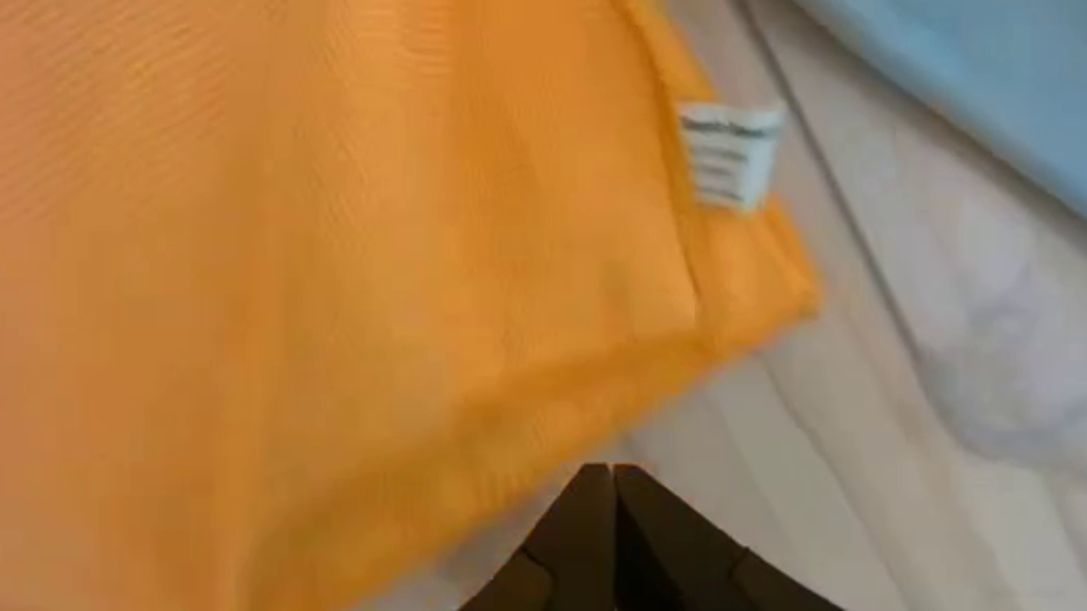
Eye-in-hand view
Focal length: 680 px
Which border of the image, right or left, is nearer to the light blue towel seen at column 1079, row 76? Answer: right
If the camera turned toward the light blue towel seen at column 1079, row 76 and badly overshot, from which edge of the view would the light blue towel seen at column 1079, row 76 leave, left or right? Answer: left
